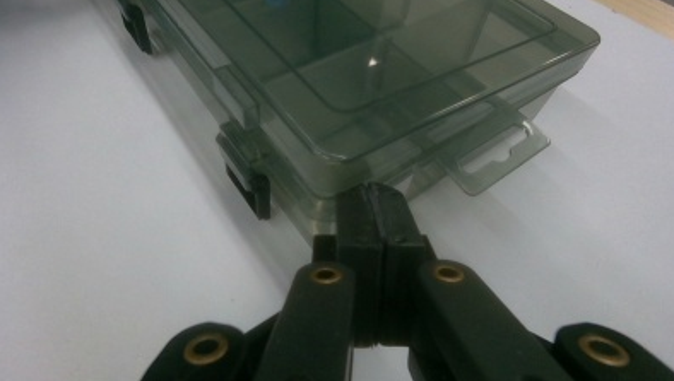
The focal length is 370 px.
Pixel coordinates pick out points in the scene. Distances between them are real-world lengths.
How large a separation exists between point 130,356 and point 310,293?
85 millimetres

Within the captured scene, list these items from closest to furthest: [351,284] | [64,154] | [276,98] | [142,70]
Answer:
[351,284], [276,98], [64,154], [142,70]

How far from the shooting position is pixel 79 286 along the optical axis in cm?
12.6

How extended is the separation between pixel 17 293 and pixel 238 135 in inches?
3.61

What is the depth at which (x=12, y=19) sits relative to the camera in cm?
20.3

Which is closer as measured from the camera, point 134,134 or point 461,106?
point 461,106

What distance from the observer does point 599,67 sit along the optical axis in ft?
0.69

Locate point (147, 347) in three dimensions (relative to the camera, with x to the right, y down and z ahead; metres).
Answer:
(-0.060, 0.050, 0.117)

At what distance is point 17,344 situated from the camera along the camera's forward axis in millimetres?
115

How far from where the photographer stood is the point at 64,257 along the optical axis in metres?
0.13

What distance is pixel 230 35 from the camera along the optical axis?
0.11 metres

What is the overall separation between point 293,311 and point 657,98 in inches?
9.25

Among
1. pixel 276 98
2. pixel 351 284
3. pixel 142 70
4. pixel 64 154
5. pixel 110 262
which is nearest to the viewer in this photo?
pixel 351 284

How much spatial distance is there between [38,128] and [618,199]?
0.26m

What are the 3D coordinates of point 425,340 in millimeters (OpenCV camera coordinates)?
(17, 29, 71)

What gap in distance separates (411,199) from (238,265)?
0.237 ft

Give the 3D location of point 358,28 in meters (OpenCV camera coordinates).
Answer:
(0.009, -0.067, 0.153)

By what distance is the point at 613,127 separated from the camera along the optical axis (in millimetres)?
184

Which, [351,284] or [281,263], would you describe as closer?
[351,284]

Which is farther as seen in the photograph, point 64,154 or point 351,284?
point 64,154

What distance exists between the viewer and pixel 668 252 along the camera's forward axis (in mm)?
147

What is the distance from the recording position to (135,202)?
0.14 metres

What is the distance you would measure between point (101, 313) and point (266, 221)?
0.06 meters
